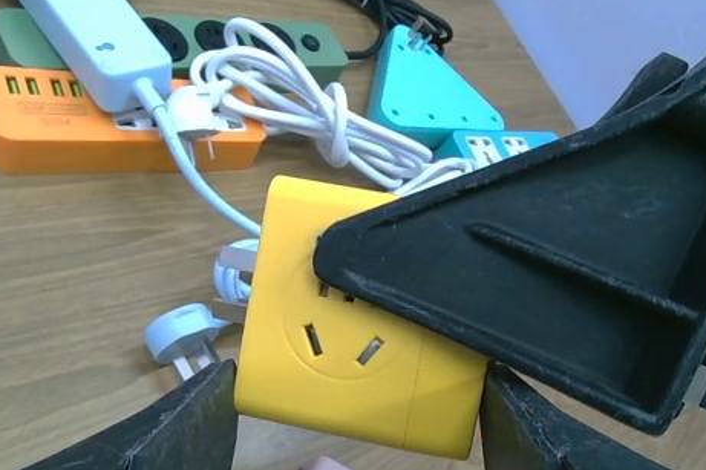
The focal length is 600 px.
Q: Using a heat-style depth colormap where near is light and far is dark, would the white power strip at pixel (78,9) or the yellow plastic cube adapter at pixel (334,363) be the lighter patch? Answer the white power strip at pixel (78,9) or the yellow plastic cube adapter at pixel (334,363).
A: the yellow plastic cube adapter
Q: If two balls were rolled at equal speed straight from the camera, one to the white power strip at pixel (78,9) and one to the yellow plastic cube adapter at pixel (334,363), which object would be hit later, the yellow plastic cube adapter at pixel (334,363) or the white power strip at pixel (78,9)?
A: the white power strip
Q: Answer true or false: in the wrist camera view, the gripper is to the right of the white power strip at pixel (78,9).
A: true
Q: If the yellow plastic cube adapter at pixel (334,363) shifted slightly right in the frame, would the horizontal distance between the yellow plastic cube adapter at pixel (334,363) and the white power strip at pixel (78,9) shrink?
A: no
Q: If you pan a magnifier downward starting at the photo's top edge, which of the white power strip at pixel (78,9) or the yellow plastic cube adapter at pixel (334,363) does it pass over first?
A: the white power strip
